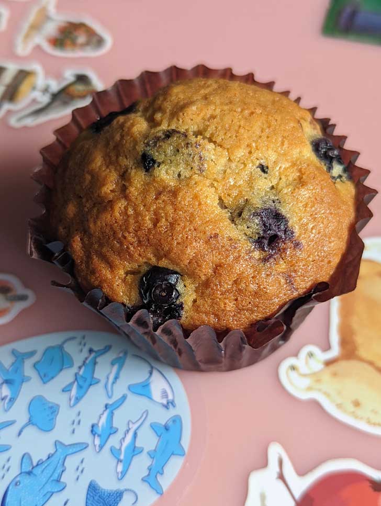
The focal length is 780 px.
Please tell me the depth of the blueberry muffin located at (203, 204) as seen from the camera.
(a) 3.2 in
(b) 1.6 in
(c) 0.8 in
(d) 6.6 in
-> (d) 6.6 in
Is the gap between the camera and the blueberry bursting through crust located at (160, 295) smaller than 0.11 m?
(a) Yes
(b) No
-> (b) No
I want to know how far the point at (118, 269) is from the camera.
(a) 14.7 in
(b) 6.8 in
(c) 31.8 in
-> (b) 6.8 in
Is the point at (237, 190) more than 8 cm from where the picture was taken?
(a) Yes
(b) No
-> (a) Yes
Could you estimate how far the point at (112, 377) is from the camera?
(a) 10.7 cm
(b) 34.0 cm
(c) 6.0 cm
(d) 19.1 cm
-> (d) 19.1 cm
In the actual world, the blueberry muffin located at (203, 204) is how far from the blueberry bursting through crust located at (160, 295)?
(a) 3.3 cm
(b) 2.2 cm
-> (b) 2.2 cm
